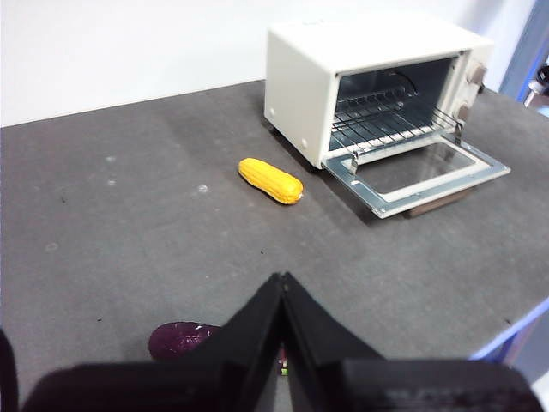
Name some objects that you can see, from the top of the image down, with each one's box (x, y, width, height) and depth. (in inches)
1. white toaster oven: [264, 15, 246, 203]; 32.8 in
2. yellow corn cob: [238, 158, 65, 46]; 24.0 in
3. purple eggplant: [148, 322, 72, 38]; 15.7 in

